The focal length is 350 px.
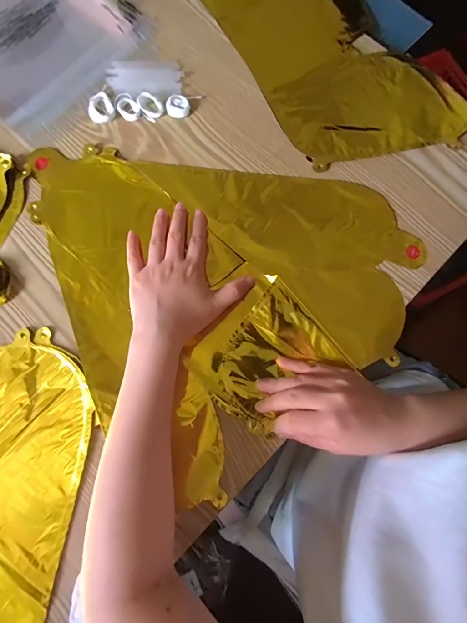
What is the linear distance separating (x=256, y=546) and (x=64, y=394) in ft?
1.44

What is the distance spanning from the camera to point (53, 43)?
448 mm

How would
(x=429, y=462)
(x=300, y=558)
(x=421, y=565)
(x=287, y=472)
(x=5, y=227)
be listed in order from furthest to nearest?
1. (x=287, y=472)
2. (x=5, y=227)
3. (x=300, y=558)
4. (x=429, y=462)
5. (x=421, y=565)

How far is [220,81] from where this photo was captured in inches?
16.89

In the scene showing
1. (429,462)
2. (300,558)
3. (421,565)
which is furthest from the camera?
(300,558)

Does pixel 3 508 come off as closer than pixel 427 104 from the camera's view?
Yes

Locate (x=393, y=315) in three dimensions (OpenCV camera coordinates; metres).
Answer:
(0.171, 0.004, 0.371)

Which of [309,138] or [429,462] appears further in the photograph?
[309,138]

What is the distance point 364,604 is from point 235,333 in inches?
9.21

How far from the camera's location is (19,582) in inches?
12.74

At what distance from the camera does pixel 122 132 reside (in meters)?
0.42

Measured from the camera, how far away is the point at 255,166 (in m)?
0.41

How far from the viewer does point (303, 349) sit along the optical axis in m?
0.35

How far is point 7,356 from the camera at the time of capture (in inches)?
14.27

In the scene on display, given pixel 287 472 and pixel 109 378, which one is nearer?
pixel 109 378

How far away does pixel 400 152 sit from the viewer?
408mm

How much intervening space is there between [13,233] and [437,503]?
474 mm

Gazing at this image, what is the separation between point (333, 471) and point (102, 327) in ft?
0.99

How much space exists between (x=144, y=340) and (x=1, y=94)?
0.37 meters

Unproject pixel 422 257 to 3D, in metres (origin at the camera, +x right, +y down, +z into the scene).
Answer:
(0.208, -0.060, 0.382)

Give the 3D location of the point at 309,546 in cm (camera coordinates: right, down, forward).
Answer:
(7.1, 21.9, 32.5)

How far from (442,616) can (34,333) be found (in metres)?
0.40

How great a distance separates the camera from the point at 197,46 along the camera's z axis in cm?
43.9
